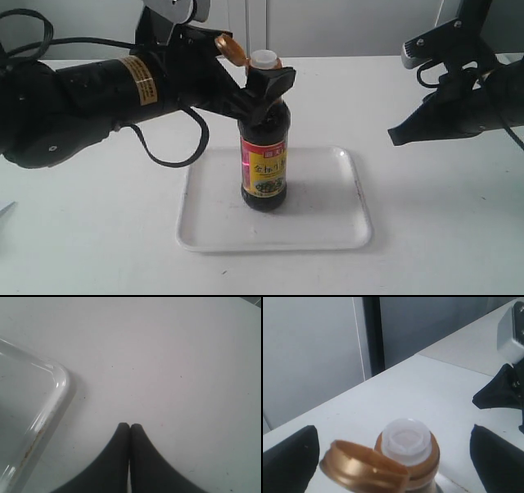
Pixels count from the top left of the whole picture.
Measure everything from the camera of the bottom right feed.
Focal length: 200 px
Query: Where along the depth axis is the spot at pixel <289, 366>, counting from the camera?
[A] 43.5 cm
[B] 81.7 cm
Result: B
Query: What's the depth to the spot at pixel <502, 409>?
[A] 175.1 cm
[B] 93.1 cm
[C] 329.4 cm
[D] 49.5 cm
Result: D
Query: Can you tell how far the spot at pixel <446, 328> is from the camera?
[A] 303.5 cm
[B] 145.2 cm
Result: B
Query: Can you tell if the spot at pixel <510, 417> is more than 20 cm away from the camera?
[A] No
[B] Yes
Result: B
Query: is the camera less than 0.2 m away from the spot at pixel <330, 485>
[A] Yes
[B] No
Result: B
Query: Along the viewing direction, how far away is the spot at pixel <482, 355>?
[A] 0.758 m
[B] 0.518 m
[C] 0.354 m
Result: A
